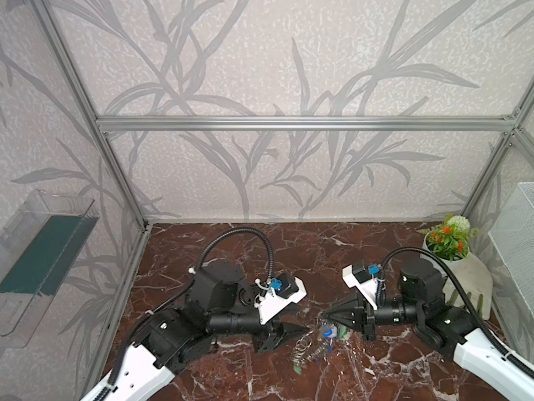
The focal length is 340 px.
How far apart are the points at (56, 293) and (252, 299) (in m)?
0.39
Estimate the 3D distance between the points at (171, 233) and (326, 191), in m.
0.58
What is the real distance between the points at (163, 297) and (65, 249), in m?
0.40
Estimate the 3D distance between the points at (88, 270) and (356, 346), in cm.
79.1
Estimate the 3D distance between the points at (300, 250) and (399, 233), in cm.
36.5
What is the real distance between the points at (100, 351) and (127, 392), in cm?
64.3
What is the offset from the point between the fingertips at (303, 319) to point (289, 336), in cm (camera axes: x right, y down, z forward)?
-2.5, 2.5, -3.0
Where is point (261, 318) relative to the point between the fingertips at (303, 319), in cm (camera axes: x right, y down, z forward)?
-7.3, -1.6, -6.9
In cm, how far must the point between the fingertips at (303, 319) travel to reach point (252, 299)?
10.5
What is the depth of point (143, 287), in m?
1.06
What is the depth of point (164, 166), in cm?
110.0
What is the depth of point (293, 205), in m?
1.24
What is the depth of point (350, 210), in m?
1.26
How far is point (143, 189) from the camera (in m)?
1.16
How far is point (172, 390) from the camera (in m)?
0.86
